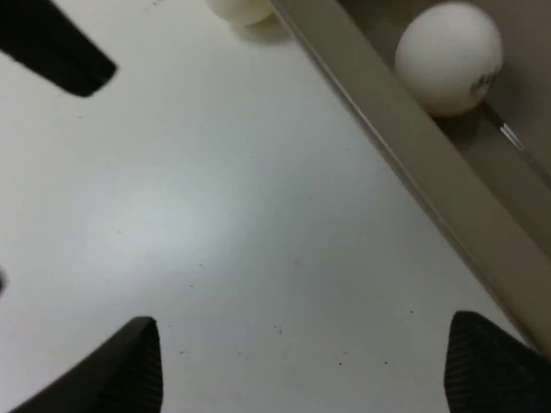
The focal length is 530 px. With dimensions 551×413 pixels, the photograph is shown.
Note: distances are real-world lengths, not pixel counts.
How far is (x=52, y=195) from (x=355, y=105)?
0.190 metres

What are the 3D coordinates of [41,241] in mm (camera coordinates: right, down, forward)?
(-116, 17, 266)

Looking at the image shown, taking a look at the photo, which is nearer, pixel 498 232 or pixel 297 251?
pixel 498 232

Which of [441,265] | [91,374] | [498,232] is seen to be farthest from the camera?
[441,265]

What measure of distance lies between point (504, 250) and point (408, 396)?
0.101 m

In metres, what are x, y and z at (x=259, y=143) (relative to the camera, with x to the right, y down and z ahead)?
(-0.008, -0.031, 0.261)

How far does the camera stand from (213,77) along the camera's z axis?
285 millimetres

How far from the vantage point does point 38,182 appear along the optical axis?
0.922 ft

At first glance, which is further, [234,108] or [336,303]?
[234,108]

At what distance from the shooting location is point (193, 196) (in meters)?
0.258

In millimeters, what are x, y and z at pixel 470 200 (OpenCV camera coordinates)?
(49, -2, 133)

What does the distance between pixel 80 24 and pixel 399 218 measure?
0.223 m

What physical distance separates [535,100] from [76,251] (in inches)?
8.78

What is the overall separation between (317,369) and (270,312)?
31 mm

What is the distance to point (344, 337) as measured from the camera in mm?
218

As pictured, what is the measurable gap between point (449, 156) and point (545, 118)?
117mm

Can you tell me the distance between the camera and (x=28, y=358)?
24.3 centimetres

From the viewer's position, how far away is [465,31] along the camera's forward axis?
0.170 metres

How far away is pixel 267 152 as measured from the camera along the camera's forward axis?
0.259 m

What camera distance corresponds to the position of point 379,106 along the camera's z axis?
0.475 feet

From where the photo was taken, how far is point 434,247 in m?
0.222

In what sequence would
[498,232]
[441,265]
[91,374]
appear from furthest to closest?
[441,265]
[498,232]
[91,374]
